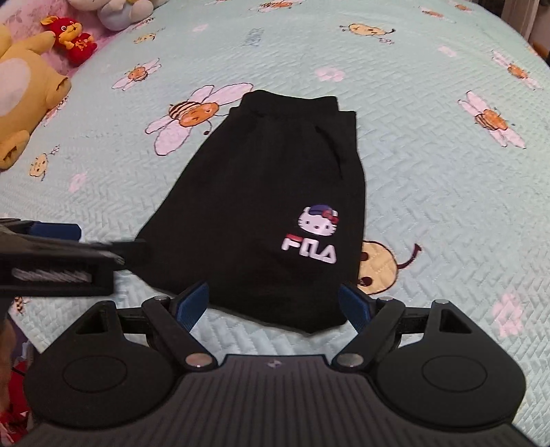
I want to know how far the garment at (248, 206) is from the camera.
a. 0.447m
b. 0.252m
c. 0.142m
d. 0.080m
b
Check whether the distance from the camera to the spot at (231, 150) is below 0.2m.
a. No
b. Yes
a
